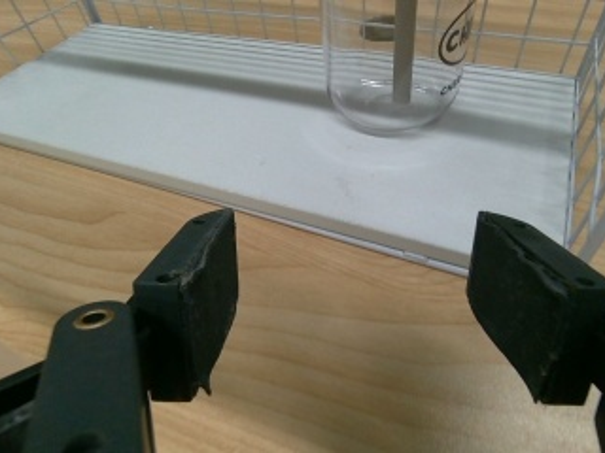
Of the two, point (358, 42) and point (152, 293), the one nearest the camera is point (152, 293).
Measured in 3D, the distance from point (152, 293) to point (229, 291) is 0.03 m.
The distance from the camera to point (229, 291) comes out to 0.09 m.
